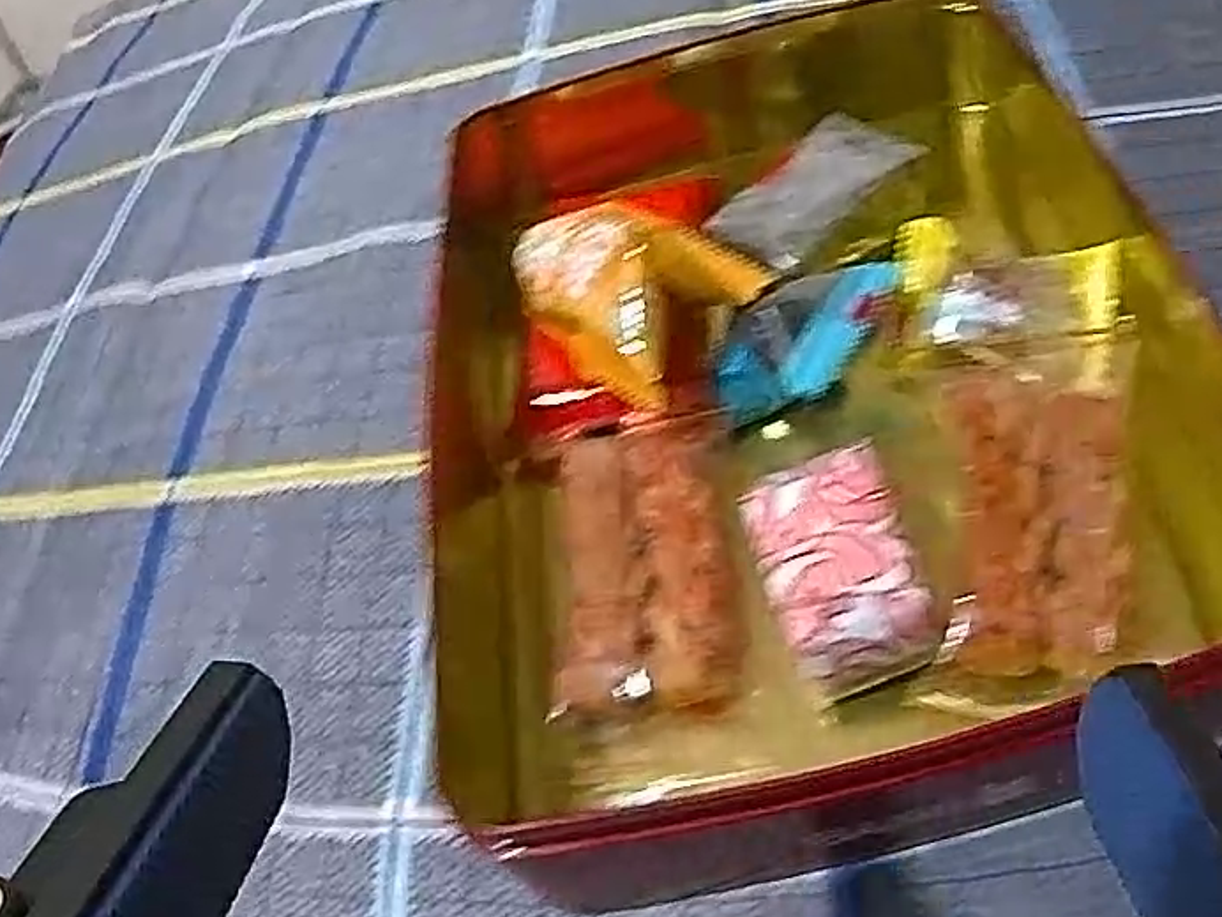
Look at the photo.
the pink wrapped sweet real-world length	50 mm
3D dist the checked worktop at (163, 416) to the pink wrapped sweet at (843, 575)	259 mm
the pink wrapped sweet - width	32 mm
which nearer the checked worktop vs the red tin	the red tin
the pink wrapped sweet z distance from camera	222 mm
